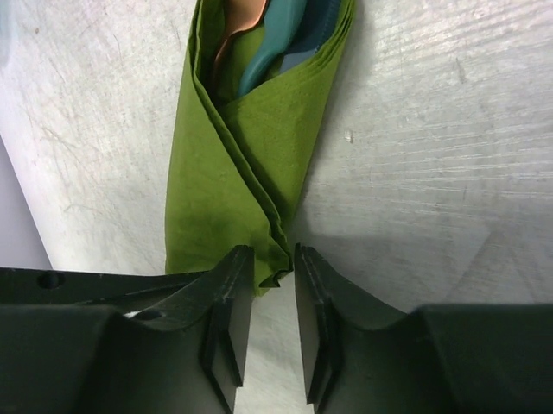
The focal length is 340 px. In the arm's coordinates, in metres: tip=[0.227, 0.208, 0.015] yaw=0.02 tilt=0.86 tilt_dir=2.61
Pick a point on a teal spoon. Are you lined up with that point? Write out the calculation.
Teal spoon: at (285, 13)
Spot straight below the gripper: (268, 248)
Gap right in the picture: about 0.006 m
Gap up in the picture: about 0.091 m
Picture right, in the arm's axes = (cos(yaw), sin(yaw)) = (cos(0.02), sin(0.02)) = (1.000, 0.020)
Picture up, in the arm's axes = (-sin(yaw), cos(yaw)) = (-0.020, 1.000)
Move = gap right * picture right + gap up * picture up = 0.006 * (1.000, 0.020) + 0.091 * (-0.020, 1.000) = (0.004, 0.091) m
Goal = tip + move = (0.227, 0.208) + (0.004, 0.091) = (0.231, 0.299) m
Distance to move = sqrt(0.004^2 + 0.091^2) = 0.091 m
Lined up (within 0.02 m)? 0.091 >= 0.02, so no
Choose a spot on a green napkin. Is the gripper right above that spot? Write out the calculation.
Green napkin: at (240, 154)
Spot straight below the gripper: (268, 248)
Gap right in the picture: about -0.008 m
Gap up in the picture: about 0.042 m
Picture right, in the arm's axes = (cos(yaw), sin(yaw)) = (cos(0.02), sin(0.02)) = (1.000, 0.020)
Picture up, in the arm's axes = (-sin(yaw), cos(yaw)) = (-0.020, 1.000)
Move = gap right * picture right + gap up * picture up = -0.008 * (1.000, 0.020) + 0.042 * (-0.020, 1.000) = (-0.009, 0.042) m
Goal = tip + move = (0.227, 0.208) + (-0.009, 0.042) = (0.218, 0.250) m
Distance to move = sqrt((-0.009)^2 + 0.042^2) = 0.043 m
Lined up (within 0.02 m)? 0.043 >= 0.02, so no
